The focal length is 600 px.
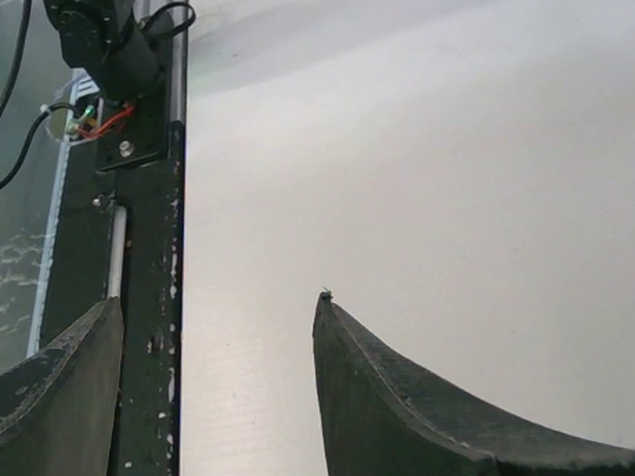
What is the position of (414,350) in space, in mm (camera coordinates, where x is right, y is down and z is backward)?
(58, 69, -379)

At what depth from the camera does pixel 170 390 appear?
0.400 meters

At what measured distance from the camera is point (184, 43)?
59.3cm

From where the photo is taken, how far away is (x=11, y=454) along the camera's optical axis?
0.210 ft

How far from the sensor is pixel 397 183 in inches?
17.50

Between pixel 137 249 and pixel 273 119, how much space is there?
6.25 inches

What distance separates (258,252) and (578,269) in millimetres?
208

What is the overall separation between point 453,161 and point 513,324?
129 millimetres

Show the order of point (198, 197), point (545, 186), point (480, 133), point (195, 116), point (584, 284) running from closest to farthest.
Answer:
point (584, 284) < point (545, 186) < point (480, 133) < point (198, 197) < point (195, 116)

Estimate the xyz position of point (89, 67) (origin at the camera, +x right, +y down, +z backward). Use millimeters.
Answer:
(-198, -149, -495)

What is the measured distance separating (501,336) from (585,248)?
7.6 centimetres

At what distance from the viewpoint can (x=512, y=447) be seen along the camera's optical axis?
0.070 metres

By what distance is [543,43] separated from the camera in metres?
0.478

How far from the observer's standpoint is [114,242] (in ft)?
1.565

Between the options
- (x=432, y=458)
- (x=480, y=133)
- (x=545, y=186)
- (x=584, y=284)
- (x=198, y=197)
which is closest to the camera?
(x=432, y=458)

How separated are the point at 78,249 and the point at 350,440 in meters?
0.429

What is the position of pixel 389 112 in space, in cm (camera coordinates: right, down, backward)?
(5.4, -9.7, -48.1)

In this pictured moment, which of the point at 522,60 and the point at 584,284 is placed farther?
the point at 522,60

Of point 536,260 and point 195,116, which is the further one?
point 195,116

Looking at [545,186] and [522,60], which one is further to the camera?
[522,60]

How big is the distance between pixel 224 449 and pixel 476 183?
0.245m

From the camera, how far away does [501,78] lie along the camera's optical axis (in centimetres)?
47.1

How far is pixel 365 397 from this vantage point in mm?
98
